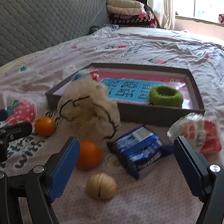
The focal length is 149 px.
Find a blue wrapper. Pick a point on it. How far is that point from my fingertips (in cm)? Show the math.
Where the fingertips would meet: at (129, 139), depth: about 12.9 cm
Blue wrapper: at (141, 151), depth: about 17.1 cm
Forward = object depth - fingertip depth = 17.1 - 12.9 = 4.2 cm
Right of the fingertips: about 1.5 cm
Down from the fingertips: about 2.6 cm
Distance = sqrt(forward^2 + right^2 + down^2) = sqrt(4.2^2 + 1.5^2 + 2.6^2) = 5.2 cm
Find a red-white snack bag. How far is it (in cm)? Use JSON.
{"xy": [199, 132], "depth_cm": 16.3}
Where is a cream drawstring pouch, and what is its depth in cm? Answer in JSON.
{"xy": [90, 108], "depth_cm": 22.3}
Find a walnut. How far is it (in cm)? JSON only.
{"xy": [101, 186], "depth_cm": 13.0}
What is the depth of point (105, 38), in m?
0.92
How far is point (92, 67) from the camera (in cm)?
46.6
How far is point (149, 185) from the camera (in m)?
0.15
